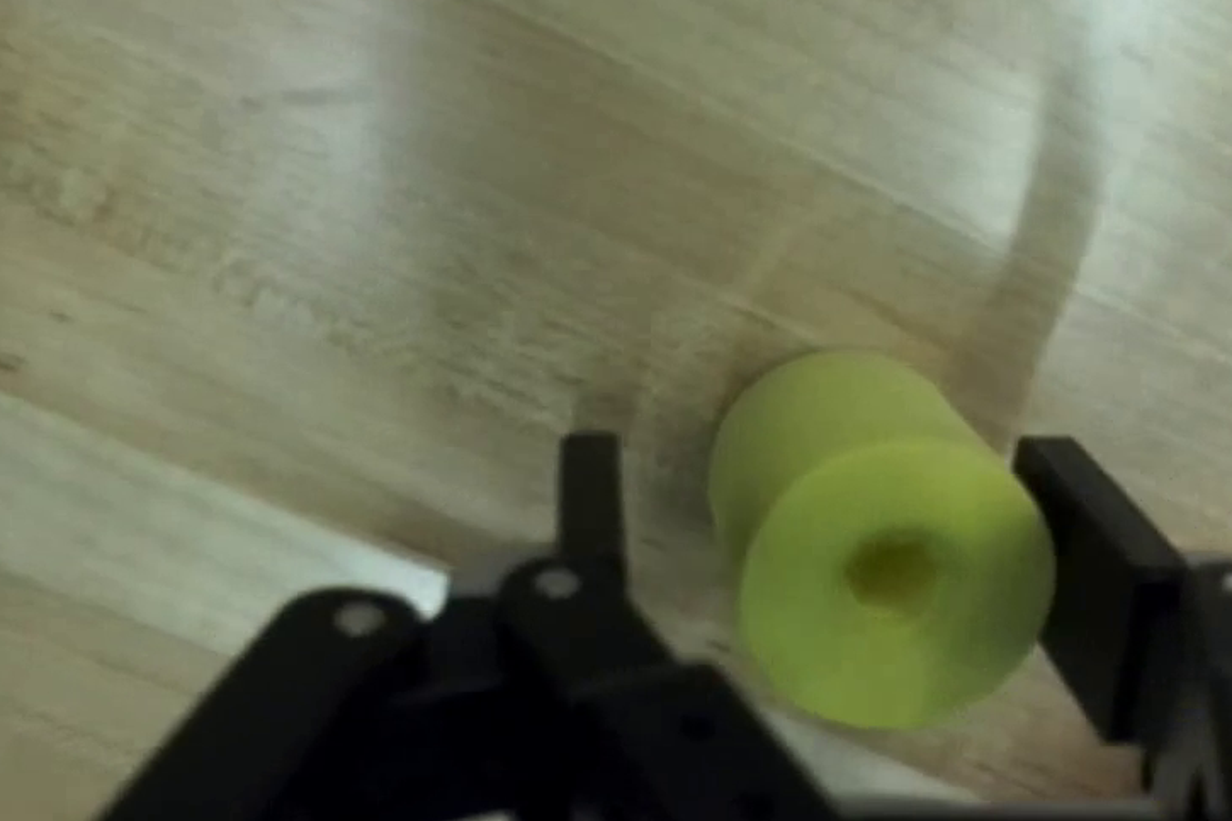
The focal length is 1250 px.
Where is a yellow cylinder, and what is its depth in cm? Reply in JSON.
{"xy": [872, 509], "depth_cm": 14.2}
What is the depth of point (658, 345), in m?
0.18
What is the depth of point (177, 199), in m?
0.17
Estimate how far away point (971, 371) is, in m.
0.18
